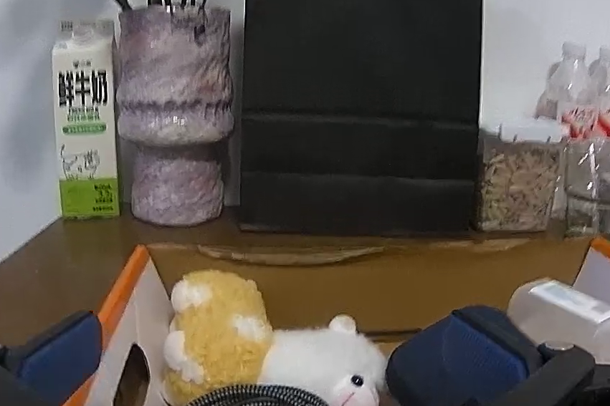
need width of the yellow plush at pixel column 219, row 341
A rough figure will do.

About 2in, judging by the image.

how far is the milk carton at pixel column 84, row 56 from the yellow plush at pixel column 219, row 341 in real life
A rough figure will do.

Straight line: 17in.

